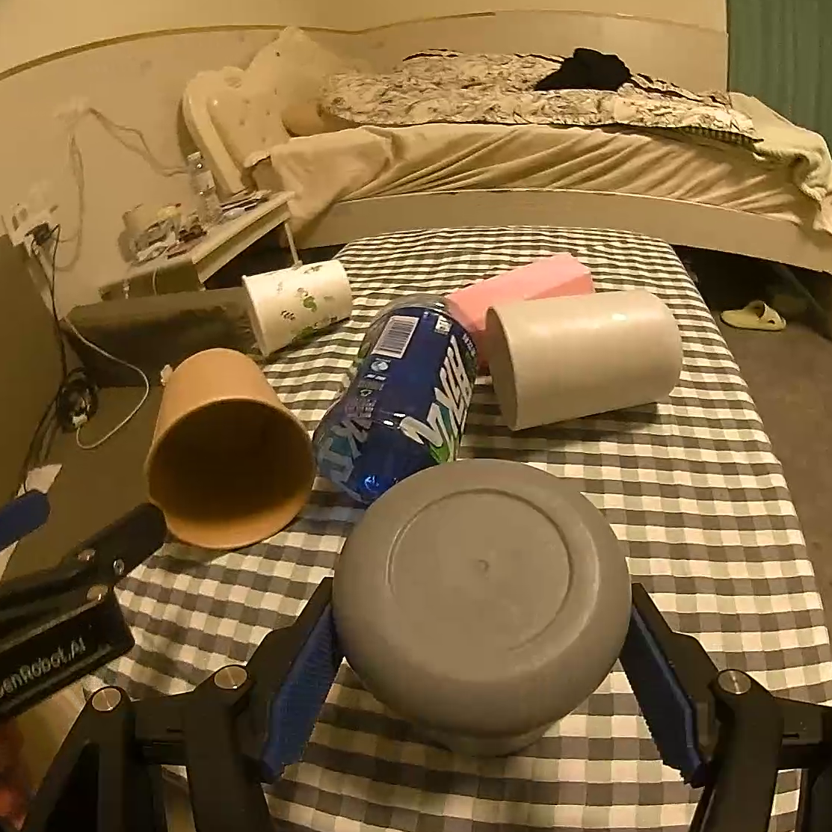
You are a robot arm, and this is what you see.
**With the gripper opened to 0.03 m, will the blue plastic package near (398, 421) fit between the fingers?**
nope

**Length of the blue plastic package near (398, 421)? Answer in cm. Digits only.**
10.8

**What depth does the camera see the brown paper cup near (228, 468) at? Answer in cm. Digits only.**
25.3

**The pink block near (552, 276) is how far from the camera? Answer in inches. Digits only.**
10.9

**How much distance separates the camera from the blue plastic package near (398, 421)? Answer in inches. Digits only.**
7.4

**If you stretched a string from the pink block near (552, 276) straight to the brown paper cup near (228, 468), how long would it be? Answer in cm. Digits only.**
23.6

